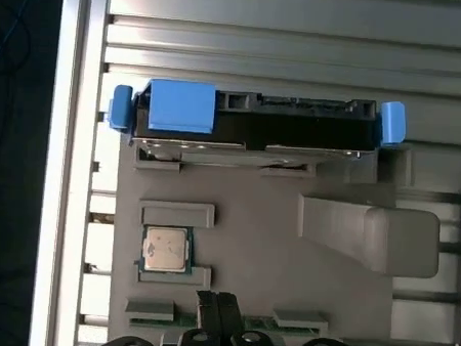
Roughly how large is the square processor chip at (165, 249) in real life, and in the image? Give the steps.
Actual size ≈ 3.4 cm
Edges: (142, 249), (189, 249)
Size in the image = 189 - 142 = 47 px
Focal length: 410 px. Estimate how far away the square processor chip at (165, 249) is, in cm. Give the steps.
Depth = focal length * actual size / size in the image = 410 * 3.4 / 47 = 29.7 cm
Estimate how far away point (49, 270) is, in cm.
31.5
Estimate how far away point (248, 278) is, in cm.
31.1
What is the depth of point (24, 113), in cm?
114.1
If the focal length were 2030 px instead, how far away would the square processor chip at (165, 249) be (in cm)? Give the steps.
Depth = focal length * actual size / size in the image = 2030 * 3.4 / 47 = 146.9 cm
